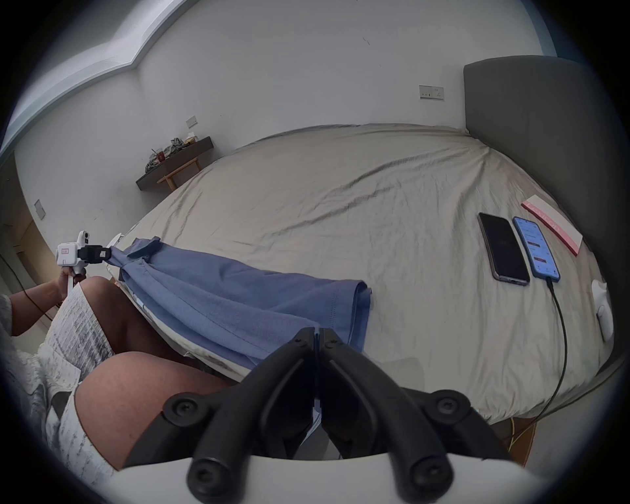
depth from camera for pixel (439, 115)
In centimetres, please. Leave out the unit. 86.0
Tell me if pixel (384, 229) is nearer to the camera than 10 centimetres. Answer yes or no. no
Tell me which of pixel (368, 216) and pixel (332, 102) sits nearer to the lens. pixel (368, 216)
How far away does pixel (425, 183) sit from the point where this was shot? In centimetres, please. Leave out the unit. 37.5
